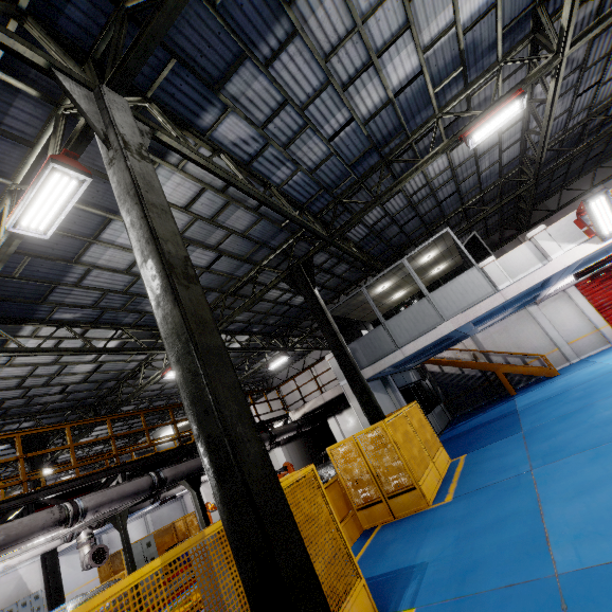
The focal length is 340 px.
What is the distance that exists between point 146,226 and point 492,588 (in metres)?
6.20

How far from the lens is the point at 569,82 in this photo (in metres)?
11.9

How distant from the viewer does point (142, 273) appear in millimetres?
3767

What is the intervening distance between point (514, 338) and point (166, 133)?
2267 centimetres

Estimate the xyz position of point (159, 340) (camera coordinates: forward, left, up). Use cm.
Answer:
(1456, 638, -150)

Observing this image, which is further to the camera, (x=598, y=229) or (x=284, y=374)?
(x=284, y=374)

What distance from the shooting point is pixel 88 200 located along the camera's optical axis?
7.48 m

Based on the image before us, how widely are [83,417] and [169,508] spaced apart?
67.0 feet

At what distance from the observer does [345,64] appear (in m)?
7.51

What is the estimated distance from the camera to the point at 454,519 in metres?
6.97

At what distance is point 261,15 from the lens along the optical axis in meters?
5.97

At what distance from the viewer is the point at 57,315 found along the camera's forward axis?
1028cm

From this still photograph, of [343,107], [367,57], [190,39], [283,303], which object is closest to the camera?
[190,39]

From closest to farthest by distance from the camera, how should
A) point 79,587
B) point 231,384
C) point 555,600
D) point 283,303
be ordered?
point 231,384 → point 555,600 → point 283,303 → point 79,587

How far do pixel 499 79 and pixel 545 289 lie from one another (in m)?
8.88

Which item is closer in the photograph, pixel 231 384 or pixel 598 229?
pixel 231 384

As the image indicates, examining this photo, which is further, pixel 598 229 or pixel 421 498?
pixel 598 229

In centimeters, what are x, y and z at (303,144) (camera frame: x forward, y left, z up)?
(892, 8, 423)

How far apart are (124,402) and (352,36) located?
1669 cm

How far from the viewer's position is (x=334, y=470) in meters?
17.9

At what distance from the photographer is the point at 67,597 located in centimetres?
2364

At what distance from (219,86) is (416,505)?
34.5 feet

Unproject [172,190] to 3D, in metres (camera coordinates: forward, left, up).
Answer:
(8.26, 3.29, 2.84)
